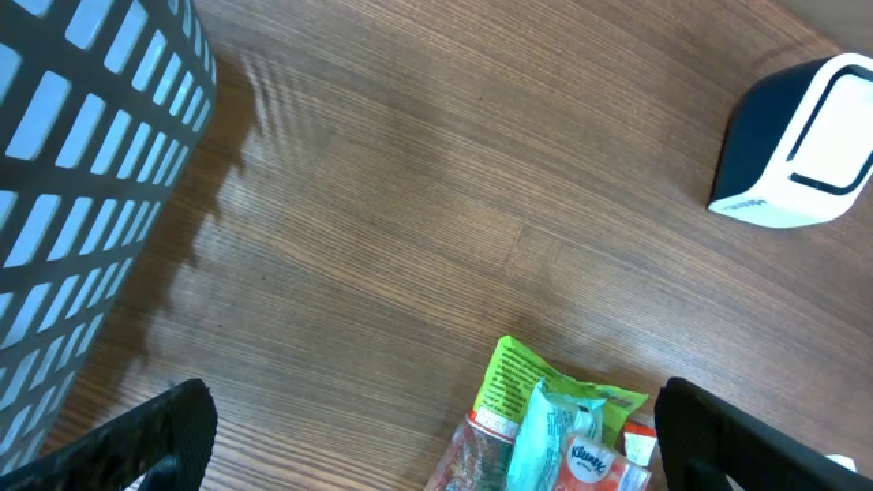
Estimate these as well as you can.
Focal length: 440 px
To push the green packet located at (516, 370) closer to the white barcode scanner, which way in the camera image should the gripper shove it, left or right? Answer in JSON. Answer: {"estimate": "right"}
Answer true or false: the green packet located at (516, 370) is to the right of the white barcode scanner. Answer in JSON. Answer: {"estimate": "false"}
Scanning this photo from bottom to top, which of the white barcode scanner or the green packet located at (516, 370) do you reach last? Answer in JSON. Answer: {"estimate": "the white barcode scanner"}
